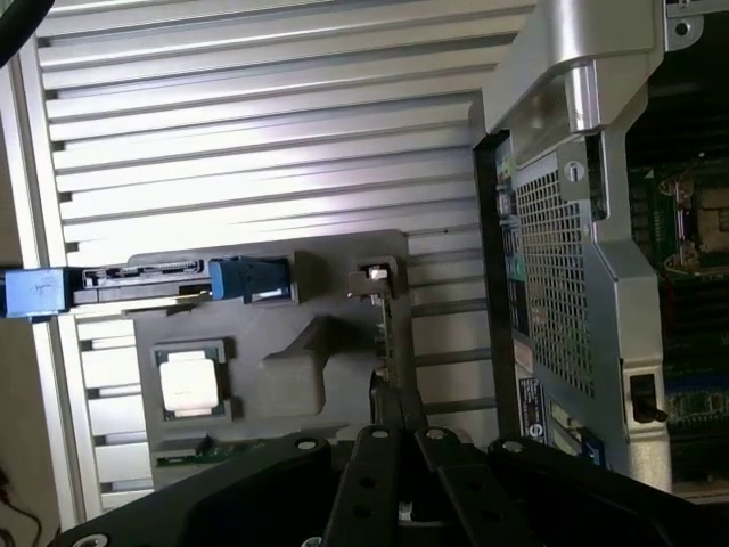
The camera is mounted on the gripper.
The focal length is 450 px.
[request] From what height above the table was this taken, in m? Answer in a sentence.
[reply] The camera is 0.350 metres above the table.
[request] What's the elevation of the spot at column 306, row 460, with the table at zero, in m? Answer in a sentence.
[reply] Measured up from the table, the spot at column 306, row 460 is at 0.254 metres.
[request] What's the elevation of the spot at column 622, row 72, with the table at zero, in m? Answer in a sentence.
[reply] The spot at column 622, row 72 is 0.168 metres above the table.
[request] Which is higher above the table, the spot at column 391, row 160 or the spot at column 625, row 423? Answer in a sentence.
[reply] Of the spot at column 391, row 160 and the spot at column 625, row 423, the spot at column 625, row 423 is higher.
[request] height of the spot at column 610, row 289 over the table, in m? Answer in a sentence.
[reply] Measured up from the table, the spot at column 610, row 289 is at 0.166 metres.
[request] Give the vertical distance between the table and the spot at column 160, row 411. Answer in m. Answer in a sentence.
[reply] Measured up from the table, the spot at column 160, row 411 is at 0.023 metres.
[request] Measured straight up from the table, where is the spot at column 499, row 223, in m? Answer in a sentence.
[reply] Relative to the table, the height of the spot at column 499, row 223 is 0.023 metres.
